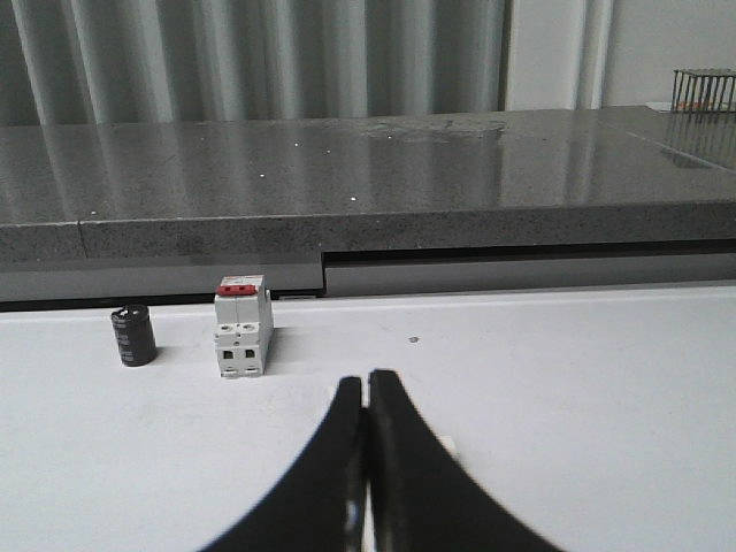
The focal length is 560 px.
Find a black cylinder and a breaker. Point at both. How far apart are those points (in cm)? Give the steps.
Black cylinder: at (133, 334), depth: about 47.4 cm
Breaker: at (243, 331), depth: about 45.4 cm
Gap across the image: about 9.5 cm
Depth gap = 47.4 - 45.4 = 2.0 cm
Distance = sqrt(gap across the image^2 + depth gap^2) = sqrt(9.5^2 + 2.0^2) = 9.7 cm
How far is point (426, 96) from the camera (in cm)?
110.5
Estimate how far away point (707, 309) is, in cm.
55.1
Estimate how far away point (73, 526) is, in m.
0.337
